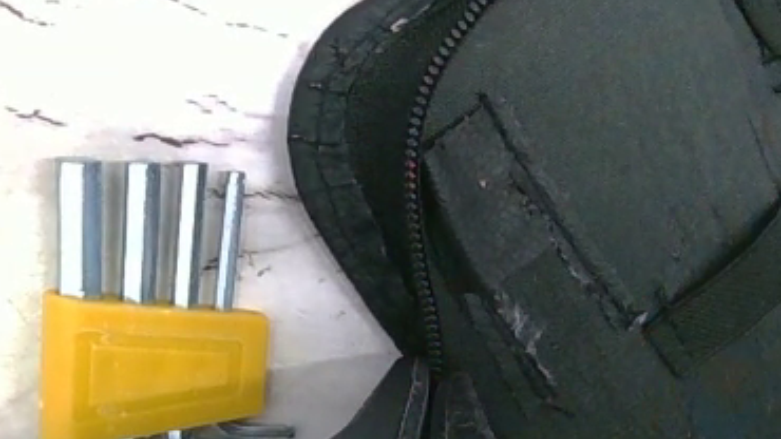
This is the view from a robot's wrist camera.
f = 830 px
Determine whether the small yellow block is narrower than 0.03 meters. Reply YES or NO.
YES.
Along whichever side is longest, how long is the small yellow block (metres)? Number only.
0.033
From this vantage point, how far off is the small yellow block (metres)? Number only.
0.123
